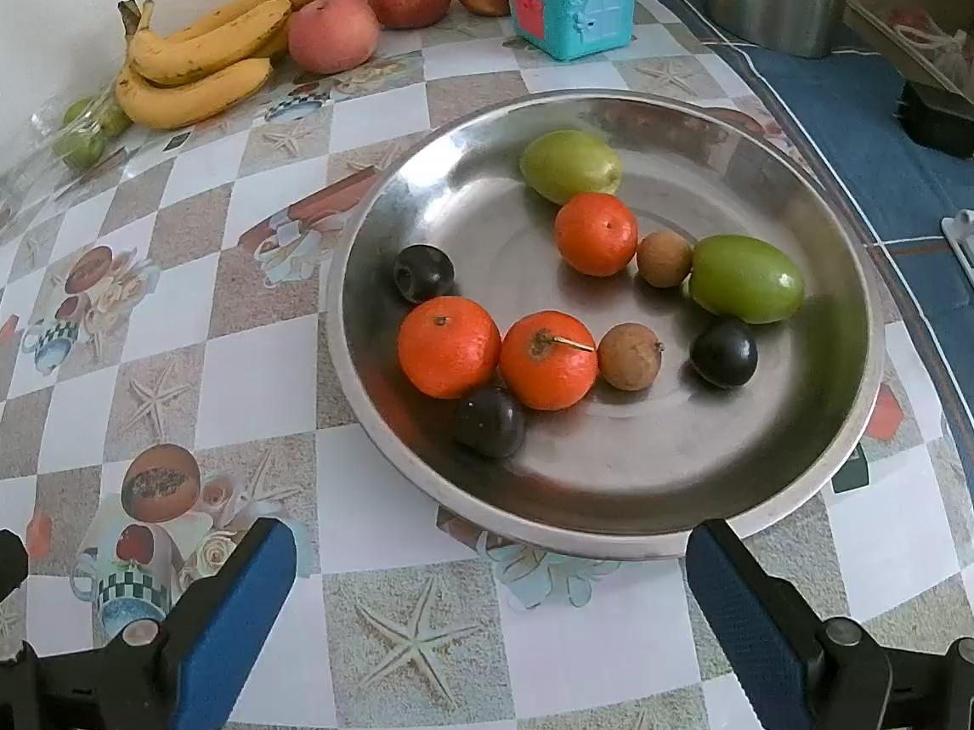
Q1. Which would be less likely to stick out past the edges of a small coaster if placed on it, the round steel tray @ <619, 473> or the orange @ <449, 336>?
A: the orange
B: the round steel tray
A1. A

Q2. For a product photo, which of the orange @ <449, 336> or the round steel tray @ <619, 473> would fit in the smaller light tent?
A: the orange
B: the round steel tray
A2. A

